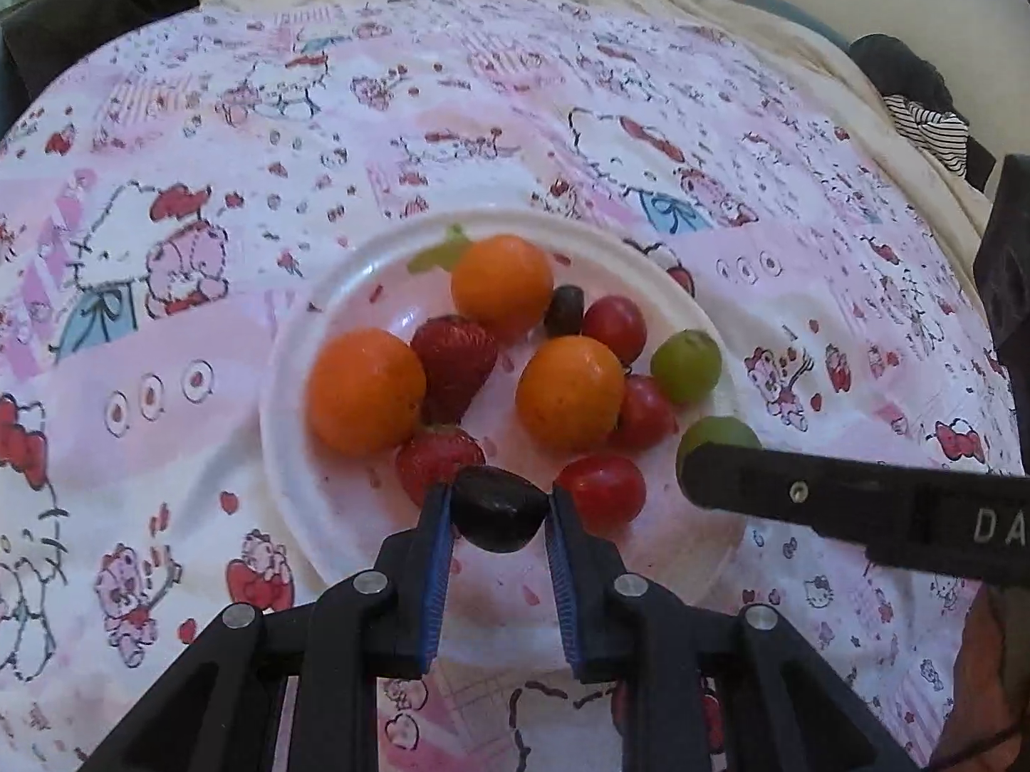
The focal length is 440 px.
In camera coordinates, the lime has a depth of five inches.
Side to side, the width of the dark plum is about one inch.
Checking the green fruit against the dark plum, the farther from the camera turns out to be the green fruit.
The cloth sits five inches from the camera.
